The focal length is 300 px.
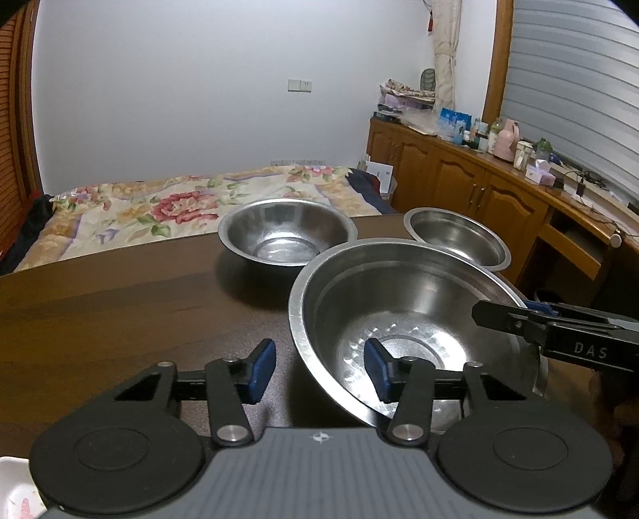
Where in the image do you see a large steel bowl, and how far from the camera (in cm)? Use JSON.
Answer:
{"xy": [399, 315], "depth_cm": 22.9}

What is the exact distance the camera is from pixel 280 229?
12.16 inches

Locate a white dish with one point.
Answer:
(16, 491)

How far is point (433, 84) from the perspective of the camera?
170.0 centimetres

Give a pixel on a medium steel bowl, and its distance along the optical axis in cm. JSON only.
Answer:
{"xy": [288, 236], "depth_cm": 30.9}

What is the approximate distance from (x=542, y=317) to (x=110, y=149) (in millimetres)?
2115

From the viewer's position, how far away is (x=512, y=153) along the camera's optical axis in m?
1.20

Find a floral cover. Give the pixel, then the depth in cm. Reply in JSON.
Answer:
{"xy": [160, 208], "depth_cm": 91.0}

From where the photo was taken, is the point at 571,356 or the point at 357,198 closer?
the point at 571,356

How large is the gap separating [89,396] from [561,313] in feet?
1.11

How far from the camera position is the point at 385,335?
0.715ft

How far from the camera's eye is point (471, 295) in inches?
8.38

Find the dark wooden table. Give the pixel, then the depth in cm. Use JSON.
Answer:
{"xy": [120, 311], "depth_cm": 20.6}

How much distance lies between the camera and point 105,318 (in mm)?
197

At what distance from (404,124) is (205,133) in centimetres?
126.1

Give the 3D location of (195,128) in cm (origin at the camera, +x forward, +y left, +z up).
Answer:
(157.7, 79.9, 93.2)

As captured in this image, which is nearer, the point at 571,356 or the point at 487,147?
the point at 571,356

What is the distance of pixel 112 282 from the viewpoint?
23.3 centimetres

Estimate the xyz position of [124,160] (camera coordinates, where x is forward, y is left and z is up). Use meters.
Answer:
(1.485, 1.273, 0.747)

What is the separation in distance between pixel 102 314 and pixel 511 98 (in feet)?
6.58

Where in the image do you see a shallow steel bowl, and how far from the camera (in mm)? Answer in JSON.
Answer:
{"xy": [459, 240], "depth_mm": 331}

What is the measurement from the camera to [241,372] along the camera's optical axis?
9.8cm

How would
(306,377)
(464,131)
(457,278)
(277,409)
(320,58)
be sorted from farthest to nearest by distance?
(320,58) → (464,131) → (457,278) → (306,377) → (277,409)
